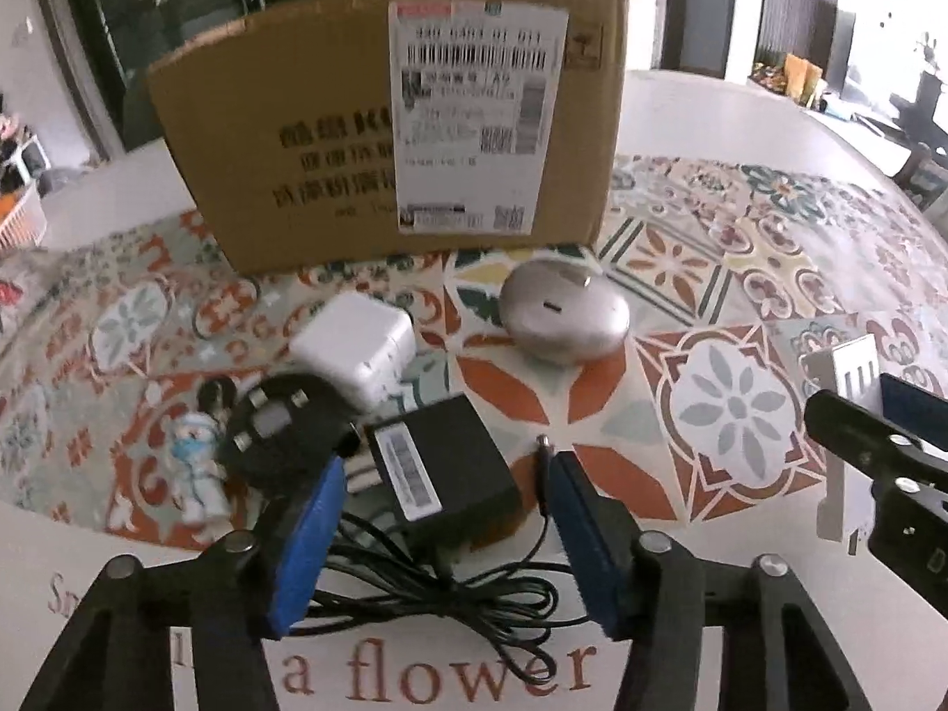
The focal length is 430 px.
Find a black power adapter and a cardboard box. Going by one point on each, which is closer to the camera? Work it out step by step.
Black power adapter: pixel (450, 480), depth: about 13.4 cm
Cardboard box: pixel (273, 108), depth: about 16.5 cm
Compare the depths: 13.4 < 16.5
Closer: black power adapter
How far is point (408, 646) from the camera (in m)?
0.128
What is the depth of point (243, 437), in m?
0.158
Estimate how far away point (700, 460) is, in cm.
15.7
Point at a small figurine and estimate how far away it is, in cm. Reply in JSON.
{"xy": [199, 486], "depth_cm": 15.4}
